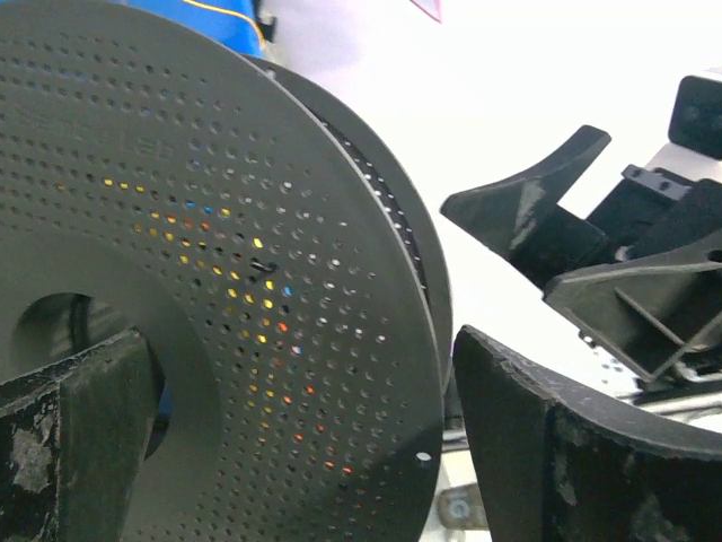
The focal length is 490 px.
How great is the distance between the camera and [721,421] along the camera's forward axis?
71.5 centimetres

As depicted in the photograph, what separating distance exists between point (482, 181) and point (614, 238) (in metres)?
0.512

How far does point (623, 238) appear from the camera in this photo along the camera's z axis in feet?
0.996

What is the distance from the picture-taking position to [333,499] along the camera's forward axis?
0.142 meters

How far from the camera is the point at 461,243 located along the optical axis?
840 mm

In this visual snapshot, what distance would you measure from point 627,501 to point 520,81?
0.778 m

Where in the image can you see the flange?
(134, 226)

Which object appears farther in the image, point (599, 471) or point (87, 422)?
point (87, 422)

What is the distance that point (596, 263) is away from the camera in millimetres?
305

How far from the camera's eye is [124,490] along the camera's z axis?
0.374ft

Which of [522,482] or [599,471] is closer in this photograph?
[599,471]

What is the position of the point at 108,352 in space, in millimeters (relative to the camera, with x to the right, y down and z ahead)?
(-59, 19, 110)

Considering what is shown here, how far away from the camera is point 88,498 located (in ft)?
0.315

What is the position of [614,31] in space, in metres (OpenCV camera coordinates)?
(0.357, -0.339, 0.709)

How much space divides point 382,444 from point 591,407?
0.222 feet

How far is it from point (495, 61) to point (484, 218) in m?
0.538

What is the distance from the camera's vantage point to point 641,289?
0.771 feet

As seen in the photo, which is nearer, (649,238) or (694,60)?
(649,238)
